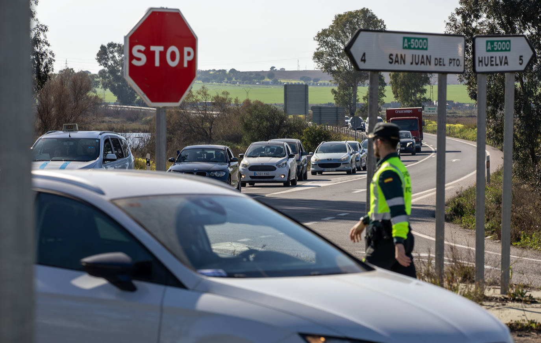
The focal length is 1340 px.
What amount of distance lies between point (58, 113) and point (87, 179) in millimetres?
65289

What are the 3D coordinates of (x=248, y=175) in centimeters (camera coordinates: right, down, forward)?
(-80, 13, 4897)

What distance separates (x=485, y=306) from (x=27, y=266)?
377 inches

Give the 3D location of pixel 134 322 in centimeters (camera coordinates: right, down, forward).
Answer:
(-62, 69, 608)

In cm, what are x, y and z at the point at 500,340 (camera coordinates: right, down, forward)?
(111, 81, 645)

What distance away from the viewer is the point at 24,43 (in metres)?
3.46

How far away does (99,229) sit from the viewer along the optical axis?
684cm

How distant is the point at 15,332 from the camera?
10.9 ft

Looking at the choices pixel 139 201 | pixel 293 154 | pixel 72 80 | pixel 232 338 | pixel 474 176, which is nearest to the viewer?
pixel 232 338

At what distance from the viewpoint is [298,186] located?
5016cm

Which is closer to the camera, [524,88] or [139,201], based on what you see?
[139,201]

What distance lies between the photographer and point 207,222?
7.33m

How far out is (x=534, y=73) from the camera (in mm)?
42781

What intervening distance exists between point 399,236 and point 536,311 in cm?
359

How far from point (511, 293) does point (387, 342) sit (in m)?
8.23

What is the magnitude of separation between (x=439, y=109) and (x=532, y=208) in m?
13.6

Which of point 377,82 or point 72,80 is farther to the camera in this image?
point 72,80

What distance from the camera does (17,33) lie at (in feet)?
11.2

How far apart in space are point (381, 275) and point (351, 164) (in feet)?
192

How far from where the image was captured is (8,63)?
3.38 meters

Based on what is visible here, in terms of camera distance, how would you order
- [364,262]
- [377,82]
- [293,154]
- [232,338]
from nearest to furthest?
[232,338], [364,262], [377,82], [293,154]

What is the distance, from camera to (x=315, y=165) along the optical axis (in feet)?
213

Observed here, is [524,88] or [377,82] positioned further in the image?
[524,88]
